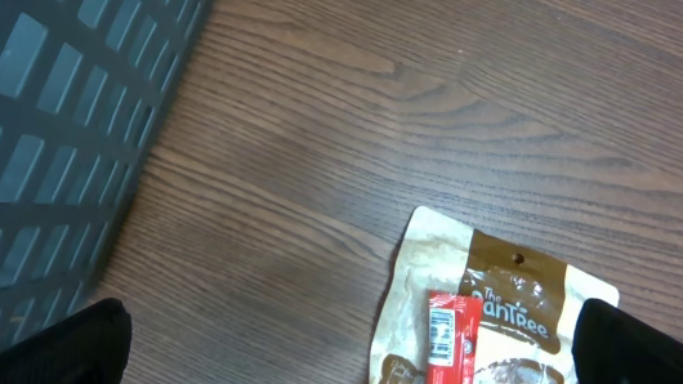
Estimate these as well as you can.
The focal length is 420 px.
Measured left/right from the fingertips, the pouch at column 499, row 303 sits ten centimetres to the right.
To bring the tool in line with the basket at column 35, row 110, nudge it left.
Along the gripper's pointing direction, the basket at column 35, row 110 lies ahead of the fingertips by eight centimetres.
The remaining forward travel before the fingers are even with the pouch at column 499, row 303 is thirteen centimetres.
